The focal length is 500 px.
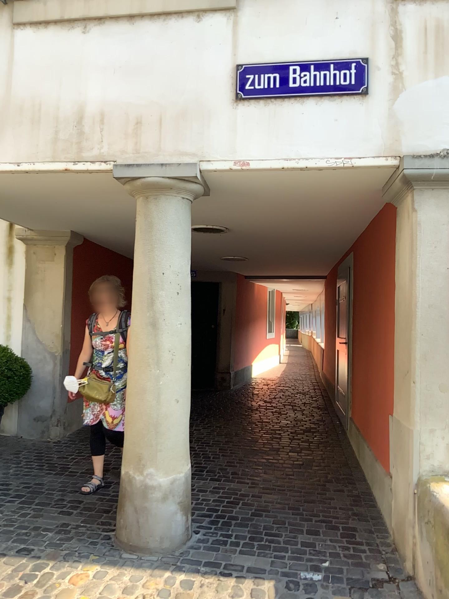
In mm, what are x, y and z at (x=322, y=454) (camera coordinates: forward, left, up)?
(4801, -931, -1494)

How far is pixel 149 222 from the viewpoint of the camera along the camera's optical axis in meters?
2.95

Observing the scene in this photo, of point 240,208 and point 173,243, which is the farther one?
point 240,208

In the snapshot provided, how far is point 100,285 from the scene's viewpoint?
3883 millimetres

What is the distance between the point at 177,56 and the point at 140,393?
79.2 inches

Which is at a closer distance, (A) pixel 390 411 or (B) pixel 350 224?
(A) pixel 390 411

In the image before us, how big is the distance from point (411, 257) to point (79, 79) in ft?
7.32

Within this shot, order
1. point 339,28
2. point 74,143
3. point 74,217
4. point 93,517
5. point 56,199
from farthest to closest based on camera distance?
point 74,217
point 56,199
point 93,517
point 74,143
point 339,28

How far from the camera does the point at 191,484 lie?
12.8 ft

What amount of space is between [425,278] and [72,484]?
2.93 m

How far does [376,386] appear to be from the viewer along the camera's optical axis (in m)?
4.00

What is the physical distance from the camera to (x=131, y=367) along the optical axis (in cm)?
310

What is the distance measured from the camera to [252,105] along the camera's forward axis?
9.49 feet

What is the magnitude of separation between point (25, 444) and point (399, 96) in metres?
4.25

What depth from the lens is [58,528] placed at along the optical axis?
10.2ft

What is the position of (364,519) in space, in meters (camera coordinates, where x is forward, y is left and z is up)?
(3.40, -0.94, -1.50)

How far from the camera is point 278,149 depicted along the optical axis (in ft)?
9.41

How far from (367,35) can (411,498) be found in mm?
2545

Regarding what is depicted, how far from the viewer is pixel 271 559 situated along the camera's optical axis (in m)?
2.82

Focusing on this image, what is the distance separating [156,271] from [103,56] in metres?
1.36

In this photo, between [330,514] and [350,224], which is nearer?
[330,514]

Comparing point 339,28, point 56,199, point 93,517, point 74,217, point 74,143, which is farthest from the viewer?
point 74,217

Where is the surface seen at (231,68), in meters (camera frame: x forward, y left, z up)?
(2.92, -0.04, 1.34)
